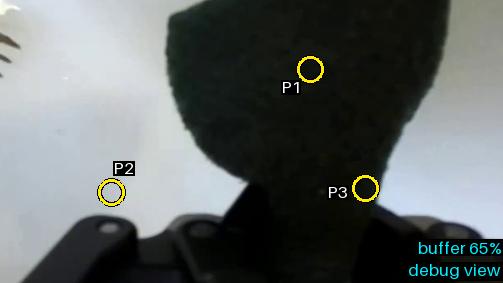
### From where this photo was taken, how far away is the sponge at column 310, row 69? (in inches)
About 4.8 inches

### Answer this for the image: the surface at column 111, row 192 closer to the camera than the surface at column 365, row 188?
No

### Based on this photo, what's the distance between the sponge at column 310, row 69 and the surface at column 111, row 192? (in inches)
About 6.0 inches

